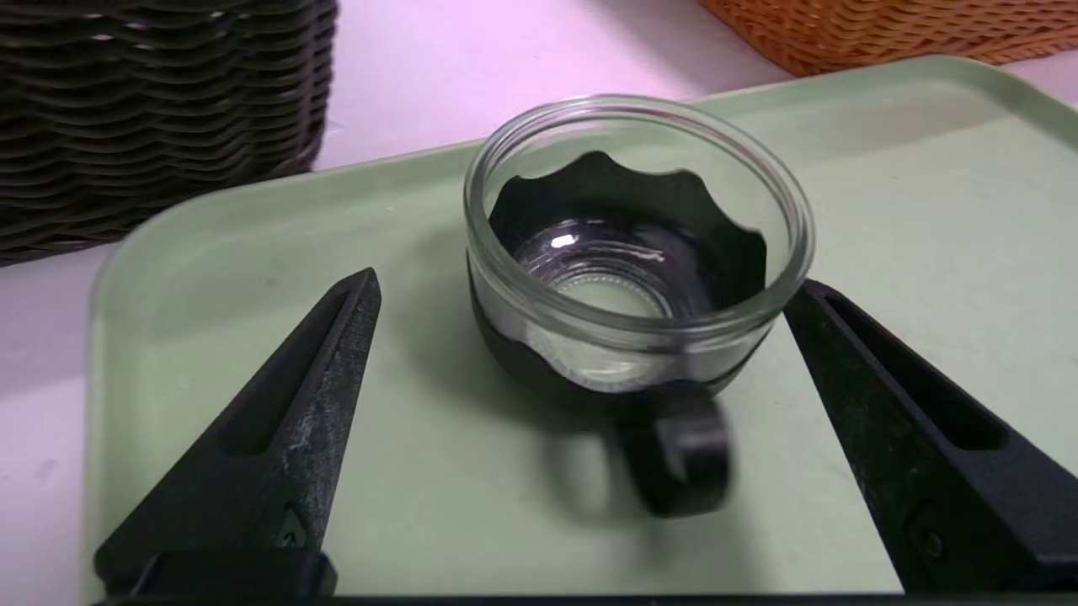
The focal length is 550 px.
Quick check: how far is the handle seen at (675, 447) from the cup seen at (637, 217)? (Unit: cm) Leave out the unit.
6.6
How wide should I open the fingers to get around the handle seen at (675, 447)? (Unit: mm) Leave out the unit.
25
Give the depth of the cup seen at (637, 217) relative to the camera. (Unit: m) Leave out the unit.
0.155
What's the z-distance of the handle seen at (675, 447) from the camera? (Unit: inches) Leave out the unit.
4.7
